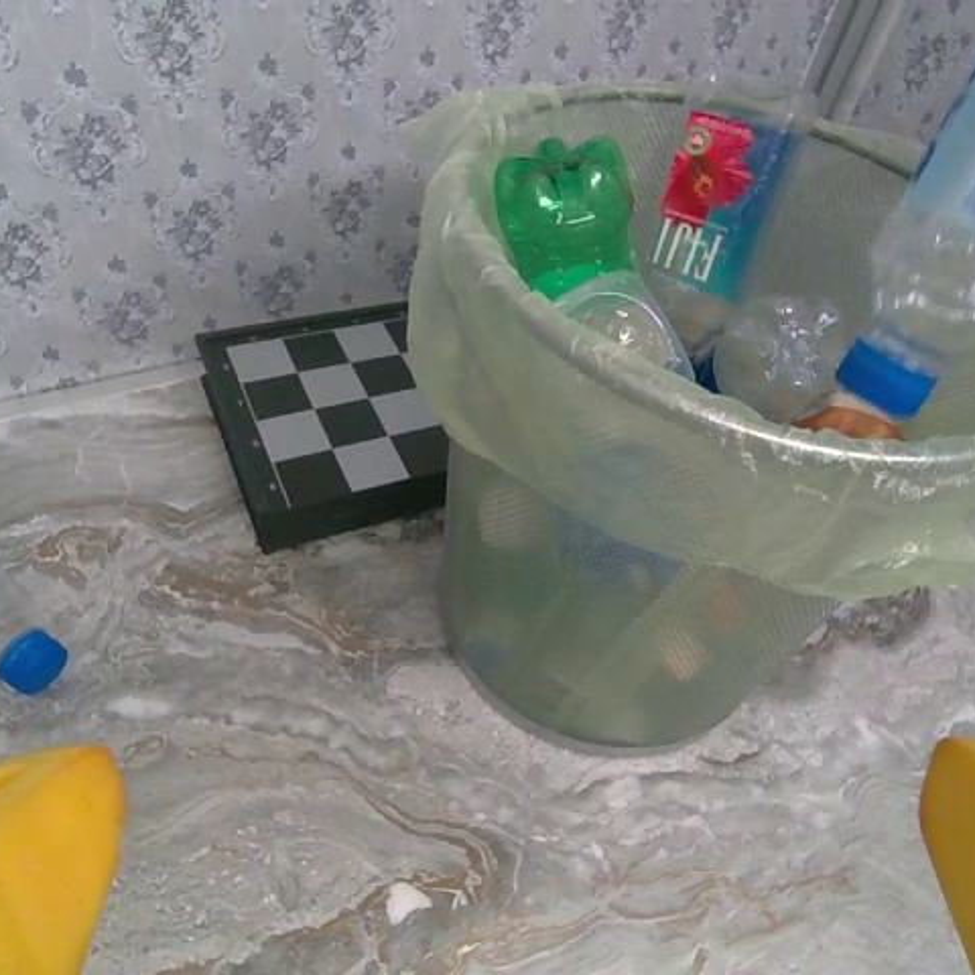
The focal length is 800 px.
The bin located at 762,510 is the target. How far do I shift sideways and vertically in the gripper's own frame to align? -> 8.0 cm to the right; 4.7 cm down.
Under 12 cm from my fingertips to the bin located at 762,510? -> No.
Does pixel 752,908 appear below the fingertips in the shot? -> Yes.
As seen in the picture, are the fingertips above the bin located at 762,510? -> No.
